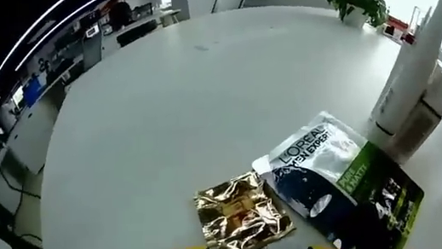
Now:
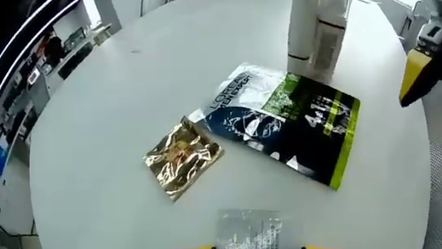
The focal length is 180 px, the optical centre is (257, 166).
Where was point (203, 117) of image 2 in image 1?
[270, 169]
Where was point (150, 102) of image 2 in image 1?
[208, 122]
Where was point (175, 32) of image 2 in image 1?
[248, 44]
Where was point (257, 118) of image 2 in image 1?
[330, 193]
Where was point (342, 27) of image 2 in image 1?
[440, 116]
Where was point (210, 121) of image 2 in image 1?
[279, 180]
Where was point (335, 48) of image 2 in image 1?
[424, 134]
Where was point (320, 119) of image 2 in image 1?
[388, 211]
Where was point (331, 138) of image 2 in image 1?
[391, 234]
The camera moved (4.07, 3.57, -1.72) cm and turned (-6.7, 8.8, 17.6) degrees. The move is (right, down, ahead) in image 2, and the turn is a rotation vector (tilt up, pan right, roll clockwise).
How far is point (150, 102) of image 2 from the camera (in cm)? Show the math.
In image 1: (208, 122)
Lens distortion: too large to triangulate
Depth by eye ≈ 19.5 cm
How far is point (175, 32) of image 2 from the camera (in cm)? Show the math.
In image 1: (248, 44)
Lens distortion: too large to triangulate
Depth by eye ≈ 30.6 cm
